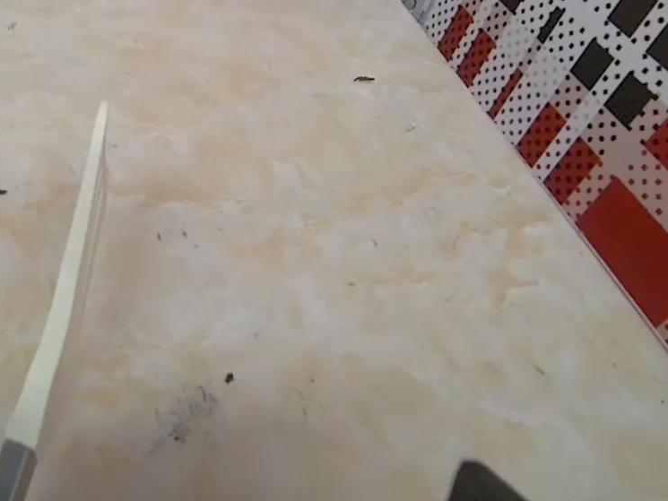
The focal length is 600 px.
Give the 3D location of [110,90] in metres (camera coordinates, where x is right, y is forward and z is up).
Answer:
(-0.107, 0.275, 0.073)

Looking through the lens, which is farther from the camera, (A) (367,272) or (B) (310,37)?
(B) (310,37)

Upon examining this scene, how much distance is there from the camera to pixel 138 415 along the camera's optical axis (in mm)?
188

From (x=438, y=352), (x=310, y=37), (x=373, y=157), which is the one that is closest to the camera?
(x=438, y=352)

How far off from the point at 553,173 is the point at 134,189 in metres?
0.281

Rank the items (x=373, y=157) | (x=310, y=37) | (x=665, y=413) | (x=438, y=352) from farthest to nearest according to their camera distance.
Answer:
(x=310, y=37)
(x=373, y=157)
(x=665, y=413)
(x=438, y=352)

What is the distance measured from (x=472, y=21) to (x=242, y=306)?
0.331 m

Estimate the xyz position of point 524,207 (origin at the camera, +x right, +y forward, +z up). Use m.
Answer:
(0.083, 0.329, 0.022)

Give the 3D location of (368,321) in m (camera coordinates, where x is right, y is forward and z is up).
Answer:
(0.010, 0.249, -0.024)

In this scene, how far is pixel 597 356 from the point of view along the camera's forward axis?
0.283m

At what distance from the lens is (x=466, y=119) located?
36.3cm

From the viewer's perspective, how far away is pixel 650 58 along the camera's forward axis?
1.220ft

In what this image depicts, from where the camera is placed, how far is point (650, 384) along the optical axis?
0.283m

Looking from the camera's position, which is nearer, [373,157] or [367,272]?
[367,272]

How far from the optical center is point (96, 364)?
19.2 cm

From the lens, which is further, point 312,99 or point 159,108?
point 312,99

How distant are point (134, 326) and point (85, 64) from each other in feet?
0.479

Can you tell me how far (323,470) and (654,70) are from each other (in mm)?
278

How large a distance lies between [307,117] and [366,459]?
16.3 centimetres

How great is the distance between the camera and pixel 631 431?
0.265 metres

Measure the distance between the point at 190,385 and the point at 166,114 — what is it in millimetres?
132

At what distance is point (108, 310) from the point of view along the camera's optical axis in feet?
0.672

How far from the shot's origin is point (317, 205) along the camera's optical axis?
27.8cm
